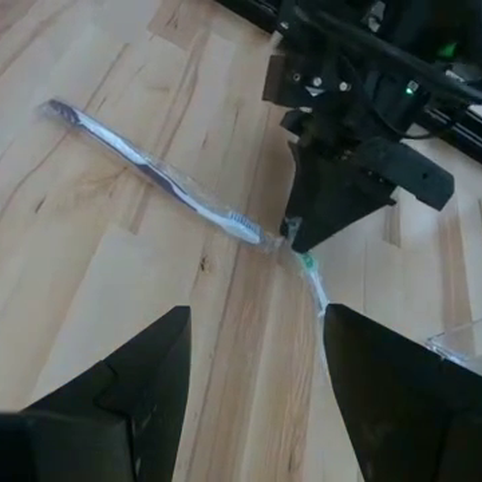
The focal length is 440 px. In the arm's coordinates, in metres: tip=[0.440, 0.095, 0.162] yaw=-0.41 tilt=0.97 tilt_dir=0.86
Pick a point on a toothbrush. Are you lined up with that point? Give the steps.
Toothbrush: pixel (230, 221)
Where the gripper would land, going straight down: (120, 428)
Gap right in the picture ≈ 0.066 m
Gap up in the picture ≈ 0.155 m
Picture right, in the arm's axes = (cos(yaw), sin(yaw)) = (cos(-0.41), sin(-0.41)) = (0.917, -0.399)
Picture up, in the arm's axes = (-sin(yaw), cos(yaw)) = (0.399, 0.917)
Move = gap right × picture right + gap up × picture up = 0.066 × (0.917, -0.399) + 0.155 × (0.399, 0.917) = (0.122, 0.116) m
Target = tip + move = (0.440, 0.095) + (0.122, 0.116) = (0.562, 0.211) m
Distance to move = √(0.122² + 0.116²) = 0.168 m
Lined up (within 0.02 m)? 0.168 ≥ 0.02, so no
